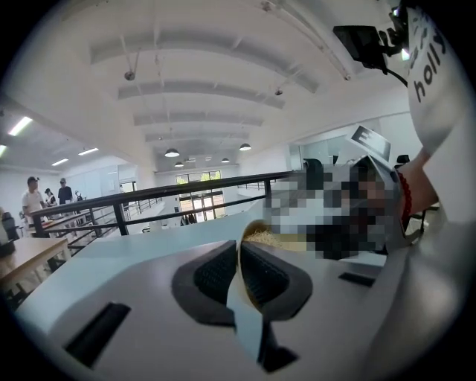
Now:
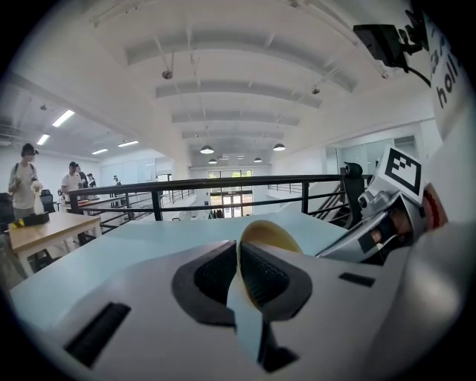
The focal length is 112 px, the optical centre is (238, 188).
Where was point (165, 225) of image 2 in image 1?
[131, 239]
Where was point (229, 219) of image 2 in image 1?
[194, 225]
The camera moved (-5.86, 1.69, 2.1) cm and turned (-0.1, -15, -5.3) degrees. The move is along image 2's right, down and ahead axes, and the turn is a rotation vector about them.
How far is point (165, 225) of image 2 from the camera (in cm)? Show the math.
Match in image 1: (131, 239)
Lens distortion: too large to triangulate
Estimated depth ~ 57.9 cm
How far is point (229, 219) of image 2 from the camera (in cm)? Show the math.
Match in image 1: (194, 225)
Lens distortion: small
Corrected for the turn = (194, 225) rotated by (0.1, 15, 5.3) degrees = (222, 220)
Parallax in x = 222 - 229 = -7 px, too small to triangulate
Estimated depth ~ 69.5 cm
